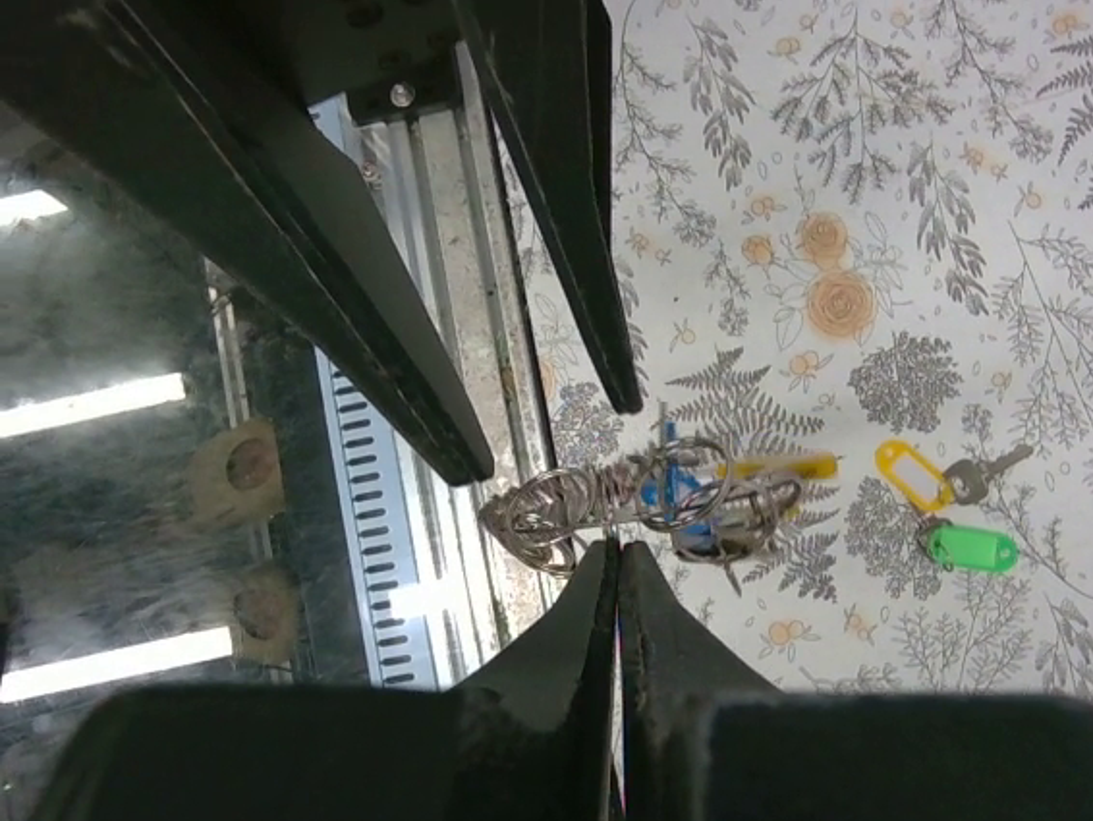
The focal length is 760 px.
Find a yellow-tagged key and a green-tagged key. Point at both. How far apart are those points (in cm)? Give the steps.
Yellow-tagged key: pixel (920, 481), depth ~ 43.2 cm
Green-tagged key: pixel (954, 545), depth ~ 42.4 cm
Difference across the image ~ 3.9 cm
Depth difference = 43.2 - 42.4 = 0.8 cm
Straight-line distance = sqrt(difference across the image**2 + depth difference**2) = sqrt(3.9**2 + 0.8**2) = 4.0 cm
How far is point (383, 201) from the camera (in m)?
0.466
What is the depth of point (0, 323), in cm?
48.0
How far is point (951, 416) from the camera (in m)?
0.433
